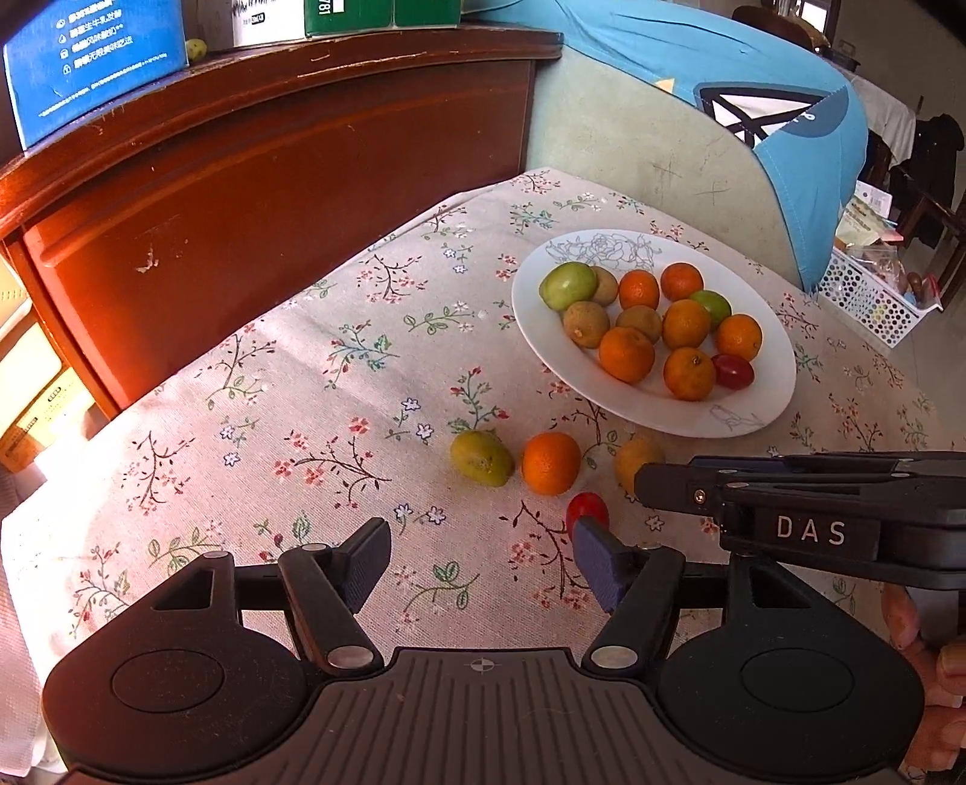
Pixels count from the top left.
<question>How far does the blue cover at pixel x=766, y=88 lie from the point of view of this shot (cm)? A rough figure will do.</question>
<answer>About 24 cm</answer>
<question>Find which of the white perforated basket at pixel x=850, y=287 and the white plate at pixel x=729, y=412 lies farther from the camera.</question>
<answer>The white perforated basket</answer>
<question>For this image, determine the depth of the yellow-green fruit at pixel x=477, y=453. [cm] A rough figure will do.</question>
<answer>About 20 cm</answer>
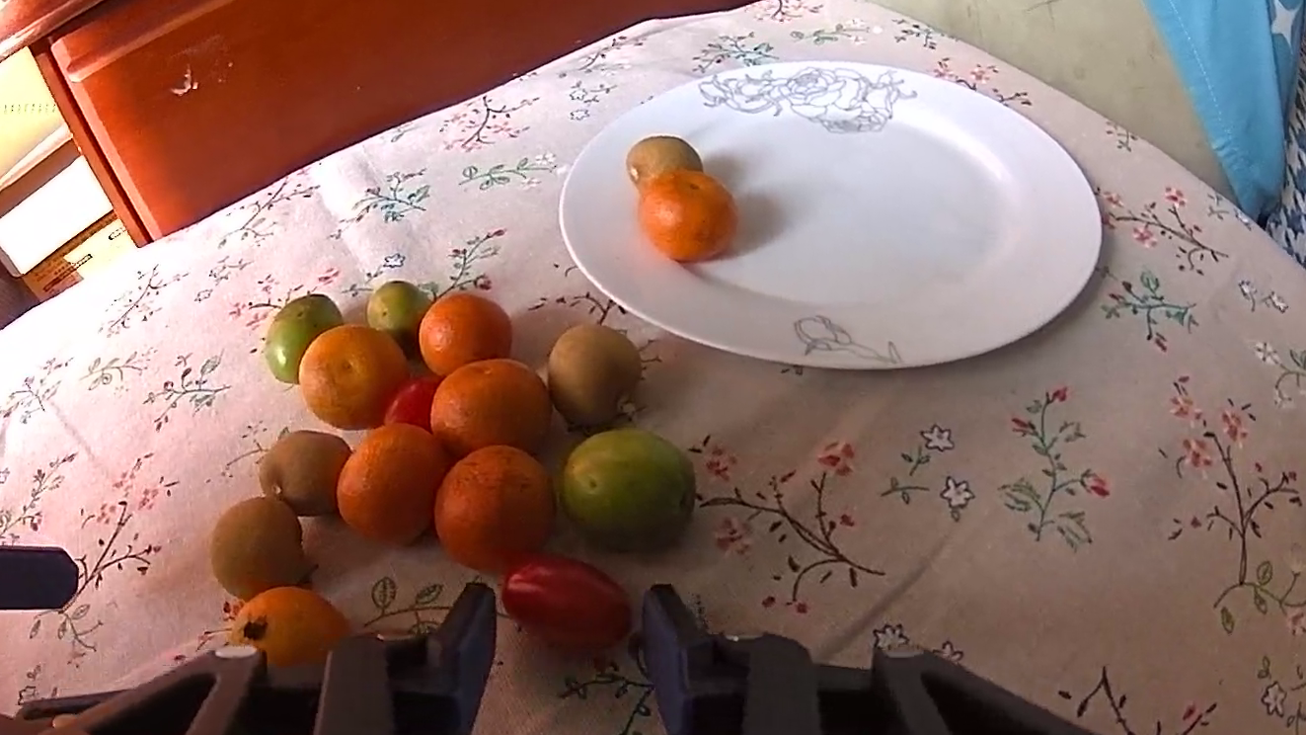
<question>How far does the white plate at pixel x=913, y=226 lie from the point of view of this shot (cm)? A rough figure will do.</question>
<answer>About 23 cm</answer>
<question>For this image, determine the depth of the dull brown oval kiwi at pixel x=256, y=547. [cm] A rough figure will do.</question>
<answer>About 18 cm</answer>
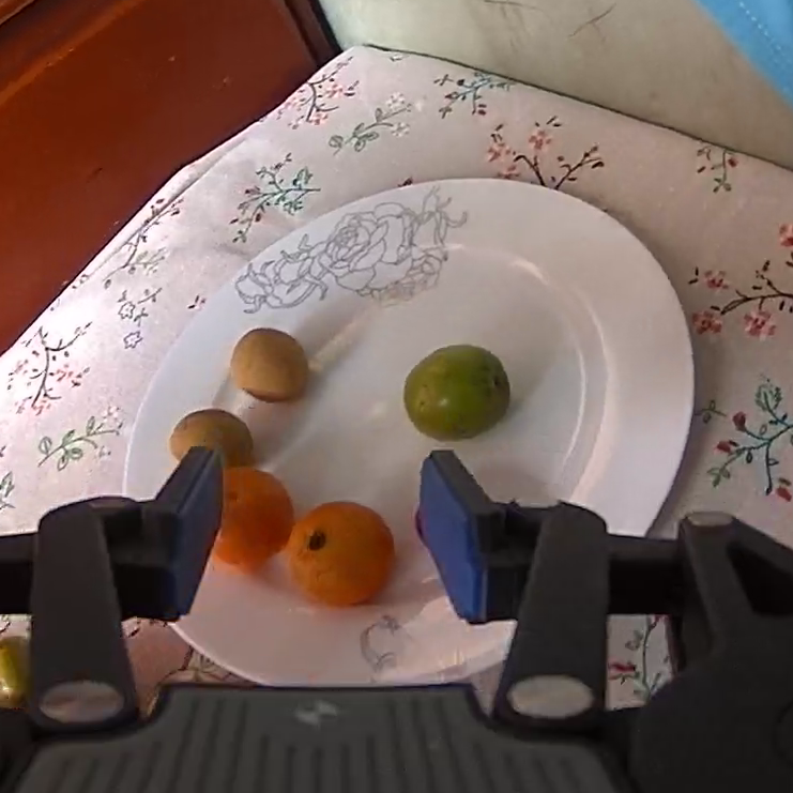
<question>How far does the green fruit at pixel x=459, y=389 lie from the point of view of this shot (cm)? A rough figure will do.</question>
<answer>About 23 cm</answer>
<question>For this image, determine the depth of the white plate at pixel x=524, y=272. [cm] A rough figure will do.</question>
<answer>About 28 cm</answer>
